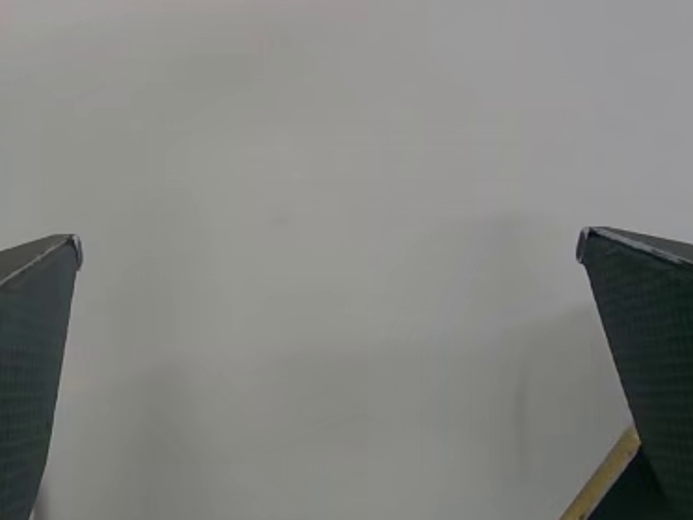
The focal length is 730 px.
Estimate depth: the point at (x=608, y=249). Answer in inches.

3.9in.

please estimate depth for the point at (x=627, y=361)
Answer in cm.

9.6cm.

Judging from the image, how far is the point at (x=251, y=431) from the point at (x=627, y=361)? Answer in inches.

2.3in.

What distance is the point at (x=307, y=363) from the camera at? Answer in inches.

4.9in.

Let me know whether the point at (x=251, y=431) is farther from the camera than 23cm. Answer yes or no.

No.

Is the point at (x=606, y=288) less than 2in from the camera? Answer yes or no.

No.

